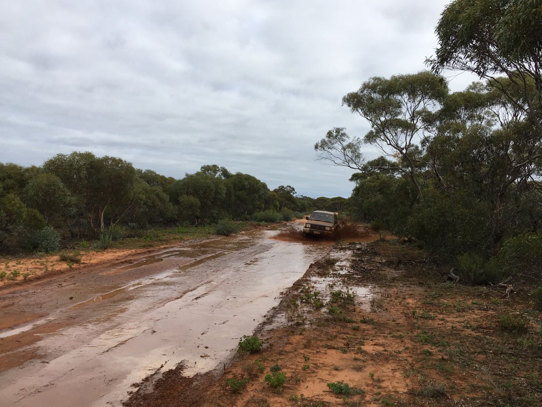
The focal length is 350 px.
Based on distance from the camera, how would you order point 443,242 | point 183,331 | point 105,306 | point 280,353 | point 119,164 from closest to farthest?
1. point 280,353
2. point 183,331
3. point 105,306
4. point 443,242
5. point 119,164

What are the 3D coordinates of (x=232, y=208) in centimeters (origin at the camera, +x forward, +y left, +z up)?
(4490, 490, -69)

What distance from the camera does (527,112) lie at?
35.0ft

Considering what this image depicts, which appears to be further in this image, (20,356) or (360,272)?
(360,272)

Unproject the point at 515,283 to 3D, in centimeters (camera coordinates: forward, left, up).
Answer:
(1036, -753, -245)

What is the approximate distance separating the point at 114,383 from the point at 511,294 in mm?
9883

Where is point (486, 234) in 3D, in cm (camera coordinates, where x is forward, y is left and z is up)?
(1232, -785, -115)

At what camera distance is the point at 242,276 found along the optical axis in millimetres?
11904

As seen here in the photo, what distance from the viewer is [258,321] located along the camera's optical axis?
7.38 m

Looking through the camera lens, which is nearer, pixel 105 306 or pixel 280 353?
pixel 280 353

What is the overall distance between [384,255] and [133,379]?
15.0 m

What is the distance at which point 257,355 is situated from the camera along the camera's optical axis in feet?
18.0

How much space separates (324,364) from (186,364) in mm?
2088

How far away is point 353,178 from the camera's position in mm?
42337

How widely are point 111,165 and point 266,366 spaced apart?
18.1 meters

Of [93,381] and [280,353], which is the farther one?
[280,353]

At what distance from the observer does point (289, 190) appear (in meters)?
71.1

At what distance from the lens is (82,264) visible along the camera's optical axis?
12894 millimetres

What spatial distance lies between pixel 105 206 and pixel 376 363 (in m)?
20.1

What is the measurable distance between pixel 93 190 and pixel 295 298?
15.8 metres

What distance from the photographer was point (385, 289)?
10.3m

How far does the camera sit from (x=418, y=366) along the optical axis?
15.9ft

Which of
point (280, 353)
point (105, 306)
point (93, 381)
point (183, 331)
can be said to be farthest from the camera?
point (105, 306)
